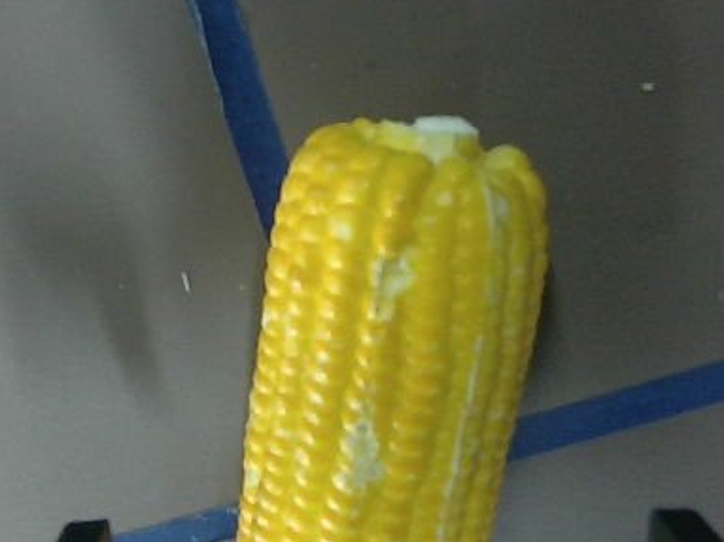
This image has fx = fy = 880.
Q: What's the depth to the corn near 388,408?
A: 150 millimetres.
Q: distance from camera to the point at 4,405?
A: 197 millimetres.
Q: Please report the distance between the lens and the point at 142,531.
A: 207 millimetres.
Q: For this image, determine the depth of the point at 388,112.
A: 184 millimetres.
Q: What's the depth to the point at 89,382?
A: 197 millimetres.
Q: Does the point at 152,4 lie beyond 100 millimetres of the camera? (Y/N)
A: Y.
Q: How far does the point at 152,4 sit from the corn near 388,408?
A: 95 millimetres.
